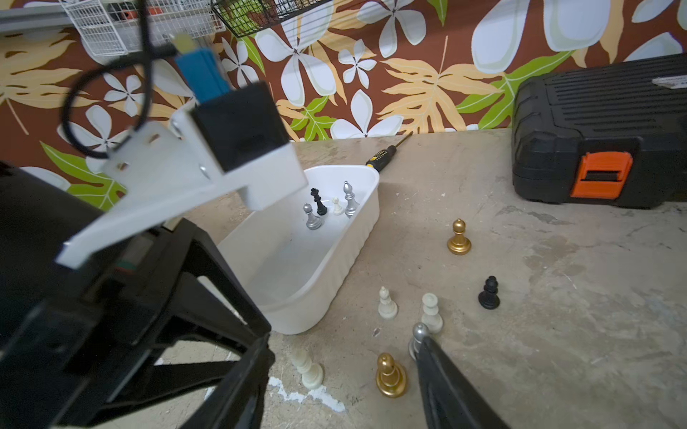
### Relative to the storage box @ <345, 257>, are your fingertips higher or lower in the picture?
lower

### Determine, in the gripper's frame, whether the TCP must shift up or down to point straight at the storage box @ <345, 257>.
down

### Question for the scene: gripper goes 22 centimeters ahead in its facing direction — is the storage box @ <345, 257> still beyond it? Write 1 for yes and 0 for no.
0

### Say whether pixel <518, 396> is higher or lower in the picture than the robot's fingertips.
lower

